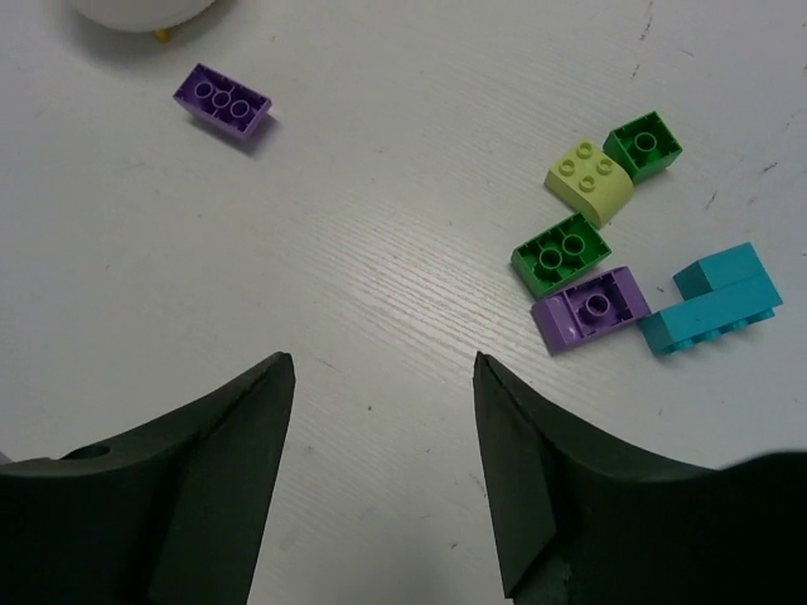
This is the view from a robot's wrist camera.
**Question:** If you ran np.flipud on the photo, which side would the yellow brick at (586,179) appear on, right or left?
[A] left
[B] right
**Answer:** [B]

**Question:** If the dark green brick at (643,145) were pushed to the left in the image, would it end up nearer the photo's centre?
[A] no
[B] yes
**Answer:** [B]

